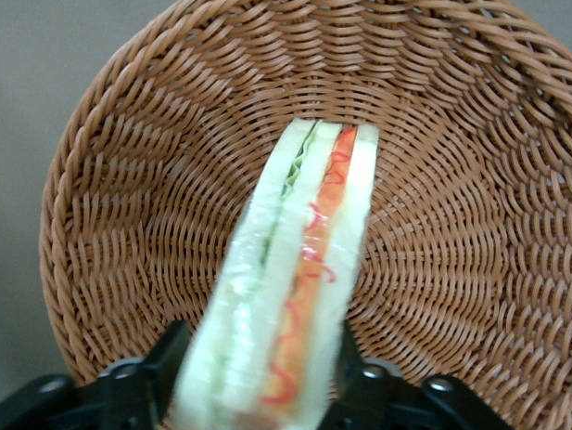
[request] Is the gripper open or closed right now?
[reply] Partly open, around an item
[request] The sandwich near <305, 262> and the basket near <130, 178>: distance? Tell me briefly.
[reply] 11.8 cm or so.
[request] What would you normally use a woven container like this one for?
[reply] Holding or carrying things
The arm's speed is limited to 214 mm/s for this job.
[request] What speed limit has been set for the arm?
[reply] The arm's speed limit is 214 mm/s.
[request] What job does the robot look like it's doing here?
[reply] It seems to be picking up or placing a toy or packaged sandwich at a wicker basket.
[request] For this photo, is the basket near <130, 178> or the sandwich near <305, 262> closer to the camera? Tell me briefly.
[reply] the sandwich
